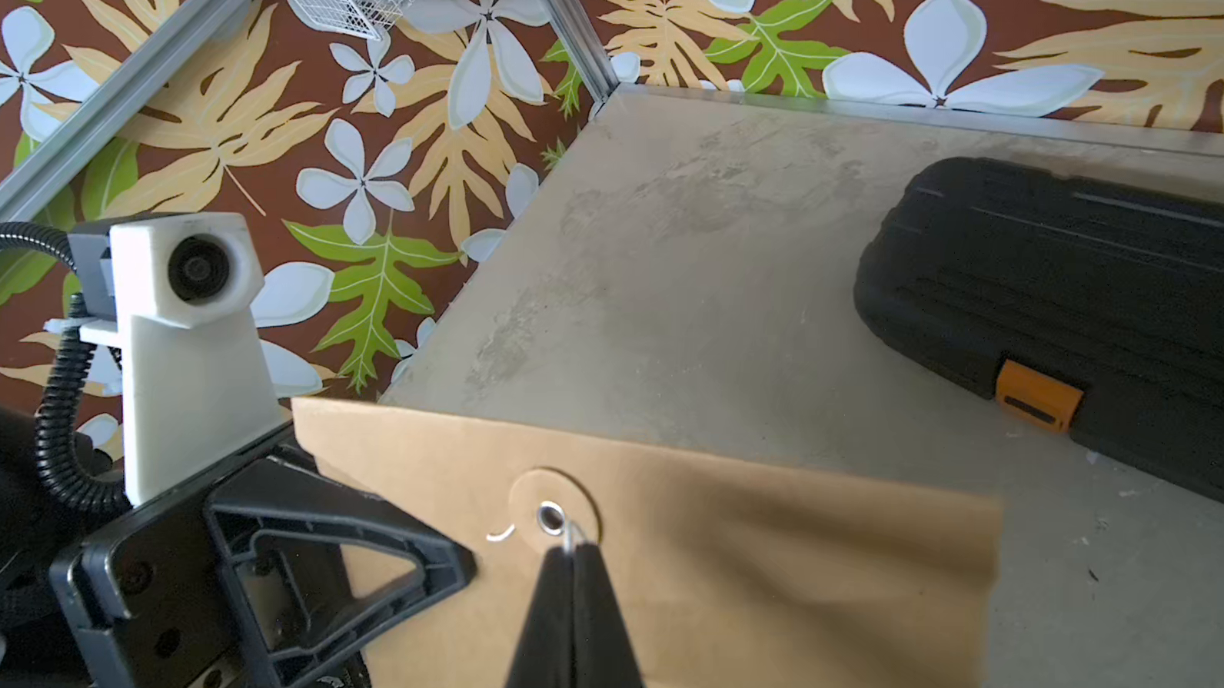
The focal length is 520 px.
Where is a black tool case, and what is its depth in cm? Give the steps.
Location: (1137, 292)
Opposite edges: (1074, 441), (1125, 186)
Apparent size = √((1125 - 1074)² + (441 - 186)²) = 260 px
Actual size ≈ 15.3 cm
Distance = focal length · actual size / apparent size = 520 · 15.3 / 260 = 30.6 cm
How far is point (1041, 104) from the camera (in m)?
0.461
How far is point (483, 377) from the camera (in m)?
0.633
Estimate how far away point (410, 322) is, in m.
0.777
